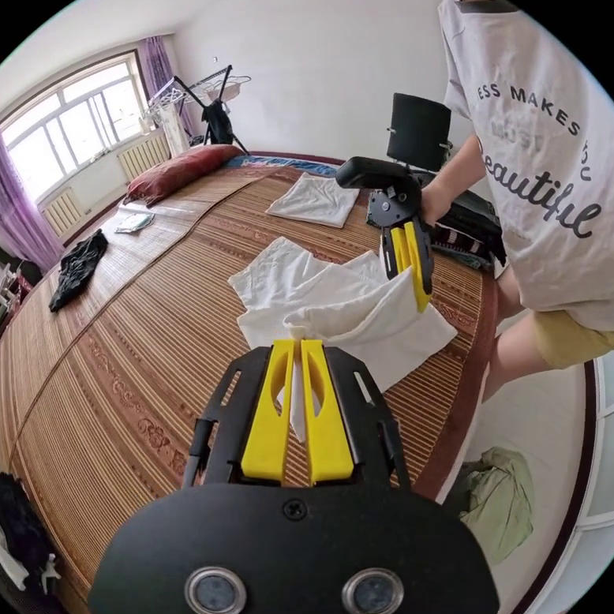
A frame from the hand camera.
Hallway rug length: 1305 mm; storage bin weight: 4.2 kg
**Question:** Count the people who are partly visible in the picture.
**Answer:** One person

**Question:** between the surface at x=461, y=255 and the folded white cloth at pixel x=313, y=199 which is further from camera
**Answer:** folded white cloth at pixel x=313, y=199

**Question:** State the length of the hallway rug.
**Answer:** The hallway rug is 1305 mm long.

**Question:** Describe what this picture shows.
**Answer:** A person and a pair of black and yellow grippers are handling a white cloth on a large brown woven mat in a bright room.

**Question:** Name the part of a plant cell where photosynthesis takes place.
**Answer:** The chloroplast

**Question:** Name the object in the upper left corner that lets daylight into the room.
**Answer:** It is a window with white frames.

